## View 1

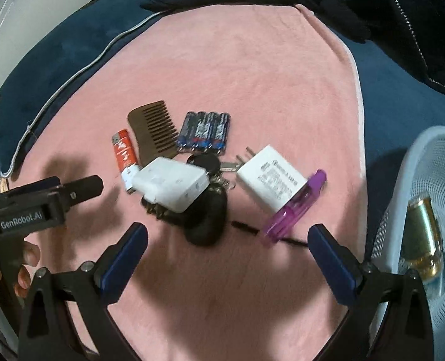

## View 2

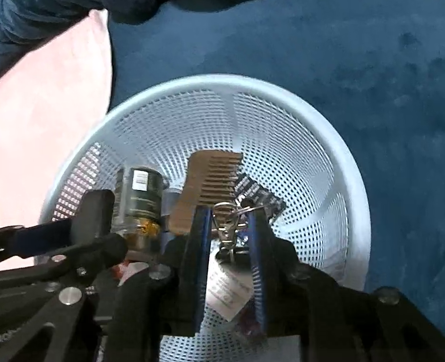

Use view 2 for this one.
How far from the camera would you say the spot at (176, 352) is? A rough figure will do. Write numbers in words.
One hundred eighty-three millimetres.
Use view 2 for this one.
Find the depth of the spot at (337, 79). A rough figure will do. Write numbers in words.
Two hundred twenty-seven millimetres.
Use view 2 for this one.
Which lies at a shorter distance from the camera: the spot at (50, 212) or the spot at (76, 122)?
The spot at (50, 212).
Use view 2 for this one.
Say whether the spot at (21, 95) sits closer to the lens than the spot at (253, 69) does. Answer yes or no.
No.
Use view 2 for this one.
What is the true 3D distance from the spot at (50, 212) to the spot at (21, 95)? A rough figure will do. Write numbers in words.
Three hundred thirty millimetres.
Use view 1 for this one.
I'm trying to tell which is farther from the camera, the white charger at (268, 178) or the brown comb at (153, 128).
The brown comb.
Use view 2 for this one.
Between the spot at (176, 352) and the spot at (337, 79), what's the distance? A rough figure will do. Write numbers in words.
Two hundred fifty-three millimetres.
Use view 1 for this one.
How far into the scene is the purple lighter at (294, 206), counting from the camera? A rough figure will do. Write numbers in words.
One hundred twenty-six millimetres.
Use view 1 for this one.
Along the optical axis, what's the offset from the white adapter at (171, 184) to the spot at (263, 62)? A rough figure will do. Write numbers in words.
Seventy-two millimetres.
